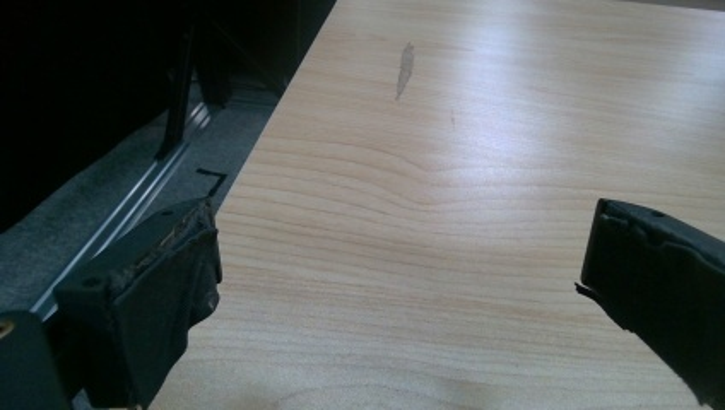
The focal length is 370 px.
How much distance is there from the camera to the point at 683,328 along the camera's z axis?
0.067m

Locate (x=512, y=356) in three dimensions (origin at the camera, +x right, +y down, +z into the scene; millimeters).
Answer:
(50, 51, 122)

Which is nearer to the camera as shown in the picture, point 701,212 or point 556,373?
point 556,373

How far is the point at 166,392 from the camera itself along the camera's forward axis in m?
0.107

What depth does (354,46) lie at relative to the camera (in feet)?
0.938

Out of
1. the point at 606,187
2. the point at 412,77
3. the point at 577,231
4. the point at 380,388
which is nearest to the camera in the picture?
the point at 380,388

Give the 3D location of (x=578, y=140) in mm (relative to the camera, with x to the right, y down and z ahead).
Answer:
(129, -38, 218)

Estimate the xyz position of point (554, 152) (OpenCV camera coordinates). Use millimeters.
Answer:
(109, -29, 207)

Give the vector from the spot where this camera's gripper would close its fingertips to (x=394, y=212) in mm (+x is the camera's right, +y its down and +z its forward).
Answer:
(4, -3, 53)

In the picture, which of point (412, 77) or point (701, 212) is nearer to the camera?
point (701, 212)

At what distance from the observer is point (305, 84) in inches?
9.42

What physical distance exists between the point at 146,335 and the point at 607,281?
0.095 meters

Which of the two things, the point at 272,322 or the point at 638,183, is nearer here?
the point at 272,322

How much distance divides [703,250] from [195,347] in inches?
5.11

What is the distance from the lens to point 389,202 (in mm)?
169

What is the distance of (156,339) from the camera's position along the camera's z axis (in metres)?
0.065

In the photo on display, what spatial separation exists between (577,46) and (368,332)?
1.081ft

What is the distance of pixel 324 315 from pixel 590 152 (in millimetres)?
179

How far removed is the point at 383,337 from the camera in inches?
4.89

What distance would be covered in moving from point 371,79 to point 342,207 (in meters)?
0.123

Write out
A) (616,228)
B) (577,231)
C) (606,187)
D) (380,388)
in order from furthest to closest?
(606,187), (577,231), (380,388), (616,228)

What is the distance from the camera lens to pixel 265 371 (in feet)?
0.373

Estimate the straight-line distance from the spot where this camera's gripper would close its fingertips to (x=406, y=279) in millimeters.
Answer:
37

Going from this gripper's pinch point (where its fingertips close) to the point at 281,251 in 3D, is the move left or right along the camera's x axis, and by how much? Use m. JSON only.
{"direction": "left", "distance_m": 0.042}

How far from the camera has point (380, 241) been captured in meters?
0.153

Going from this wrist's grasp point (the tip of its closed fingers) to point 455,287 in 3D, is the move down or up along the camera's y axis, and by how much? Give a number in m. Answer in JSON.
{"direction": "down", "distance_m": 0.025}
